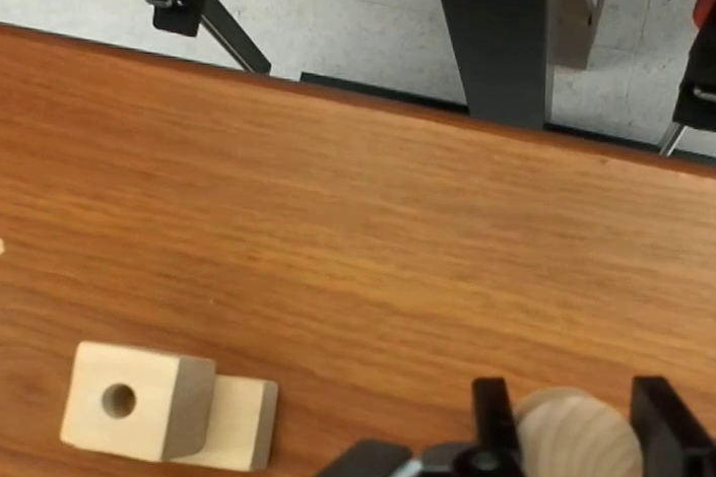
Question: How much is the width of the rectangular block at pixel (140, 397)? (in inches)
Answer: 1.6 in

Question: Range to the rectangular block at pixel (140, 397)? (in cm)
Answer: 21.7 cm

